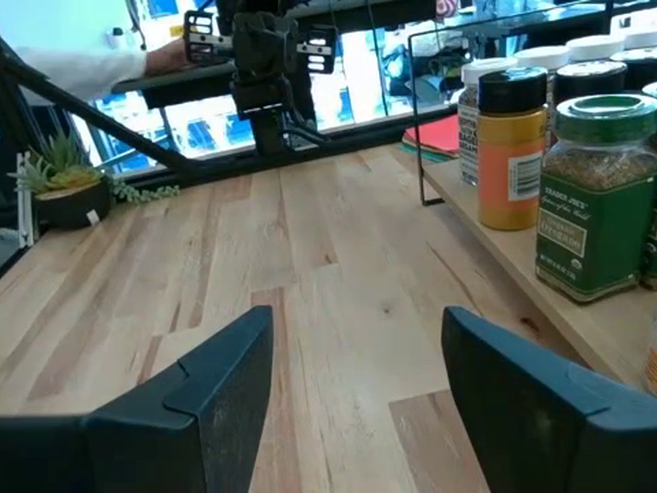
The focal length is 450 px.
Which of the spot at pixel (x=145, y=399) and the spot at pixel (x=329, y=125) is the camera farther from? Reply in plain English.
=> From the camera's viewpoint, the farther of the spot at pixel (x=145, y=399) and the spot at pixel (x=329, y=125) is the spot at pixel (x=329, y=125).
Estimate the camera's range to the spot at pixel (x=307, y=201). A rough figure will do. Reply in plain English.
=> The spot at pixel (x=307, y=201) is at a depth of 58 centimetres.
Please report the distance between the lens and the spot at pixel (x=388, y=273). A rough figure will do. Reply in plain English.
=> The z-distance from the camera to the spot at pixel (x=388, y=273) is 40 centimetres.
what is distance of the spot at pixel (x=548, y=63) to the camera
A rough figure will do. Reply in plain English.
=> Along the camera's viewing axis, the spot at pixel (x=548, y=63) is 36 centimetres out.
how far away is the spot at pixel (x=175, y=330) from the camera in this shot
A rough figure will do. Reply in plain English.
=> The estimated depth of the spot at pixel (x=175, y=330) from the camera is 38 centimetres.
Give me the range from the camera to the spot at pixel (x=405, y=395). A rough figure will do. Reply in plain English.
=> The z-distance from the camera to the spot at pixel (x=405, y=395) is 28 centimetres.
